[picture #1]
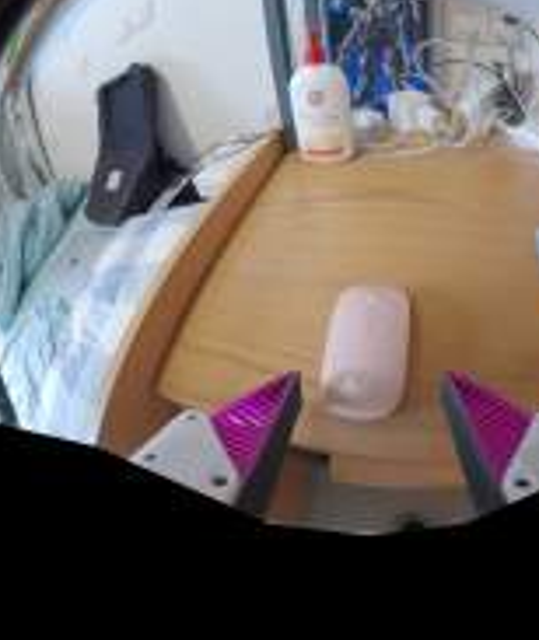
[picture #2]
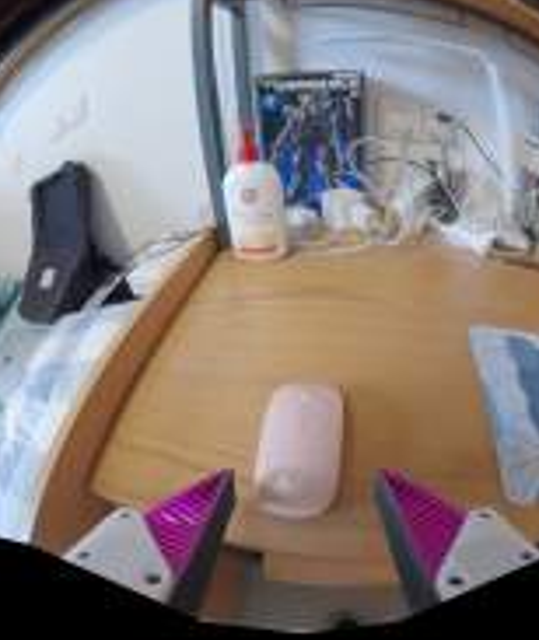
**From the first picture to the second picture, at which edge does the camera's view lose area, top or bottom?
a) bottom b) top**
a

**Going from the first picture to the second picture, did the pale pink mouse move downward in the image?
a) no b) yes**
b

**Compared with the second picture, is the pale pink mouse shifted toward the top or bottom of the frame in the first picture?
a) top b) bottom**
a

